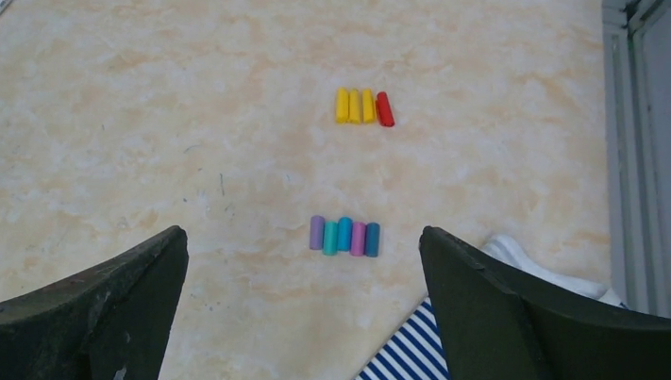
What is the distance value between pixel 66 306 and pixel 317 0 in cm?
50.9

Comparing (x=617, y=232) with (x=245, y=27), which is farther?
(x=245, y=27)

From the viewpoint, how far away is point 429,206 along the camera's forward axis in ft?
1.31

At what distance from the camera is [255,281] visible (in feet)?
1.20

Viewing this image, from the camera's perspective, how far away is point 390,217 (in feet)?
1.29

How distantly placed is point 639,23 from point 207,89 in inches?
21.93

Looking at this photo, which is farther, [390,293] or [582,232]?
[582,232]

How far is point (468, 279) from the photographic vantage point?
0.11 meters

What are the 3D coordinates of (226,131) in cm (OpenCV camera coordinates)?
(-11.6, -6.2, 42.7)

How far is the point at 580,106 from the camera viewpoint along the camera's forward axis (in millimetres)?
454

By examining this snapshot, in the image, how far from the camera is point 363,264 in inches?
14.73

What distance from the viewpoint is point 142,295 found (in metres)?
0.11

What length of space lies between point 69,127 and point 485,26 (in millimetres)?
494

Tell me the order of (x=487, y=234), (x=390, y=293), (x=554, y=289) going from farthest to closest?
(x=487, y=234) → (x=390, y=293) → (x=554, y=289)

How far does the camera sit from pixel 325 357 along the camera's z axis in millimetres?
341

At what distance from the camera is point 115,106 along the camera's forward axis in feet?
1.43

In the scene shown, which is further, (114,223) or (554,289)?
(114,223)

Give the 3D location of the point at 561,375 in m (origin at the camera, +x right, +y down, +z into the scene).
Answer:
(0.038, 0.031, 0.070)

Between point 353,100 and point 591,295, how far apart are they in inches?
11.12

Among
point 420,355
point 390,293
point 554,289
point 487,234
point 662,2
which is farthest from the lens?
point 662,2

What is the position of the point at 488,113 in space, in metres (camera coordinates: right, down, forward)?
(0.165, -0.083, 0.445)

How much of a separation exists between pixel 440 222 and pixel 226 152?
0.23 m

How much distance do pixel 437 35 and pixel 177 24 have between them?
317mm
